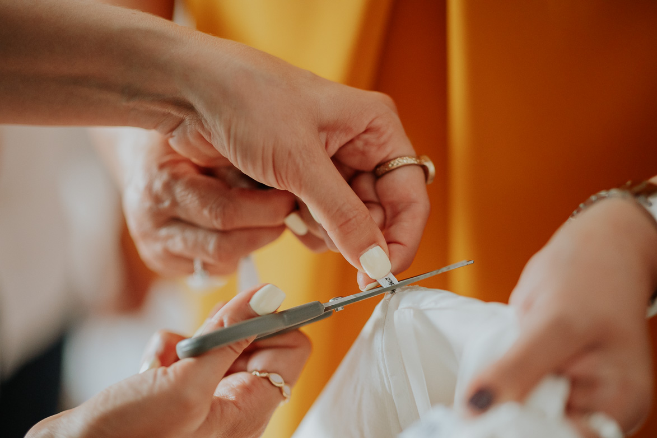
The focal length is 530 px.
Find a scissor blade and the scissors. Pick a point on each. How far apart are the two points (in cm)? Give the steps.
Scissor blade: pixel (391, 288), depth ≈ 20.9 cm
Scissors: pixel (291, 318), depth ≈ 19.1 cm
Offset in the image plane ≈ 3.9 cm
Depth offset = 20.9 − 19.1 = 1.8 cm
Distance = √(offset in the image plane² + depth offset²) = √(3.9² + 1.8²) = 4.3 cm
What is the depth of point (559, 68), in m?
0.248
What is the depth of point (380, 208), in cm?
25.0
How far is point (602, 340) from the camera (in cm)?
14.0
